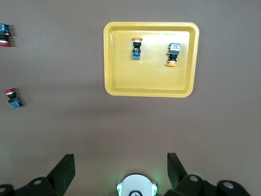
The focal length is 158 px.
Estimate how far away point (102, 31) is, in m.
0.580
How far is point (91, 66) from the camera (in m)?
0.616
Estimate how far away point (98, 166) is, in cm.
73.2
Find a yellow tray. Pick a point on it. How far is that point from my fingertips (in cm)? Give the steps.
Where the fingertips would meet: at (120, 156), depth ≈ 16.4 cm
Yellow tray: at (147, 81), depth ≈ 61.8 cm
Forward = object depth - fingertip depth = 61.8 - 16.4 = 45.4 cm
Right of the fingertips ≈ 7.1 cm
Down from the fingertips ≈ -12.7 cm
Distance = sqrt(forward^2 + right^2 + down^2) = sqrt(45.4^2 + 7.1^2 + (-12.7)^2) = 47.7 cm
